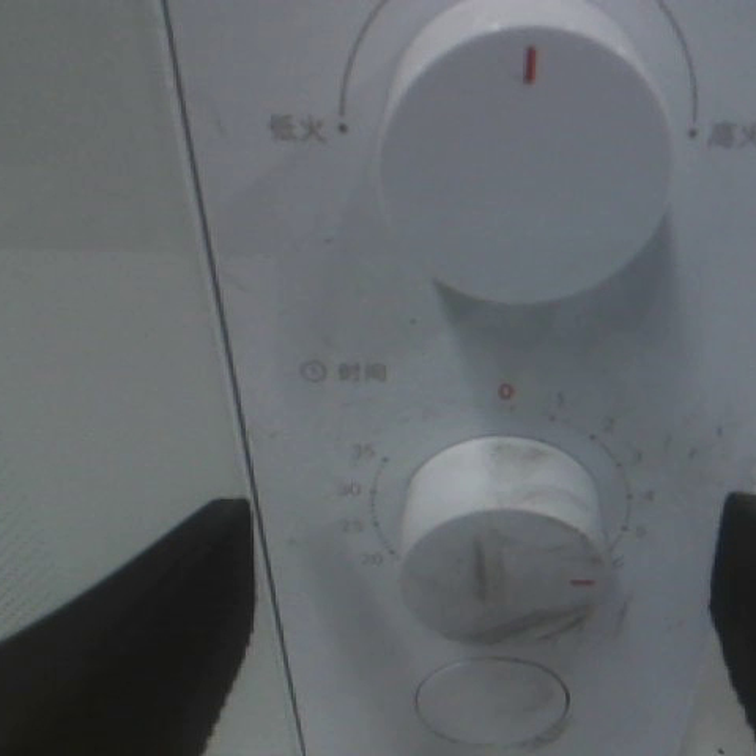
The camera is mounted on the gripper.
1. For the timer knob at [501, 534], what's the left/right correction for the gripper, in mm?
3 millimeters to the right.
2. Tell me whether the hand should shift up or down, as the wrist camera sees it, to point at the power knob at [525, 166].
Up.
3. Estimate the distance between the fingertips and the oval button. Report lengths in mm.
88 millimeters.
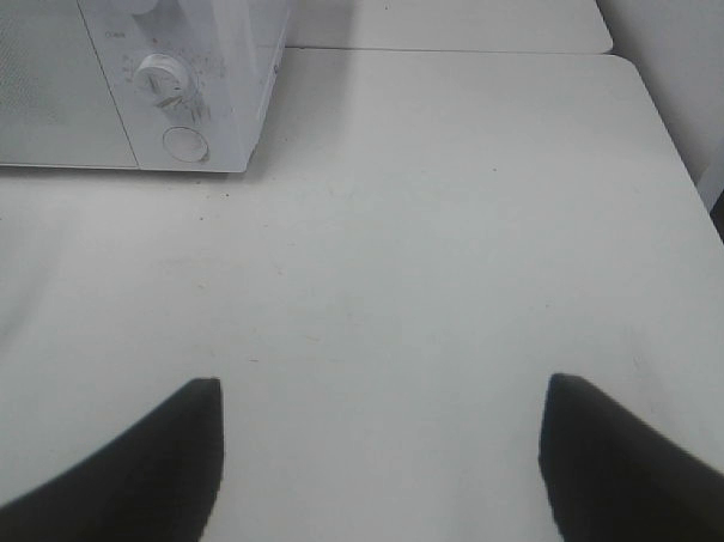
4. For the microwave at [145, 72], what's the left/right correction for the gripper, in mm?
165 millimeters to the left.
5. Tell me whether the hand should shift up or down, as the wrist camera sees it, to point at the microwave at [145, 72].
Up.
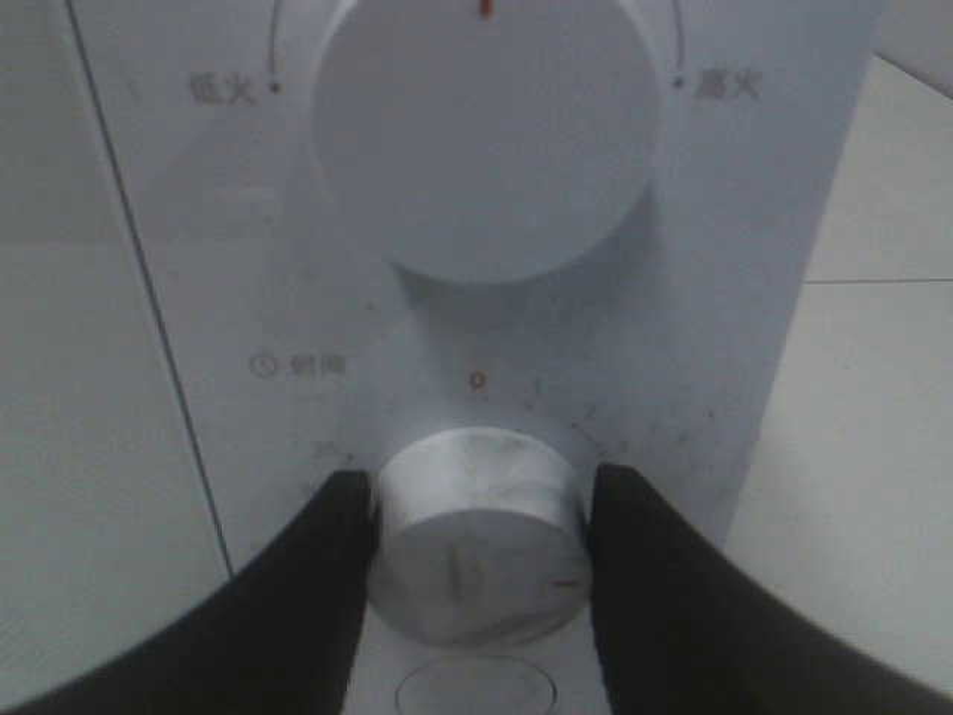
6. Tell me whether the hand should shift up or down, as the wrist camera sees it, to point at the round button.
Down.
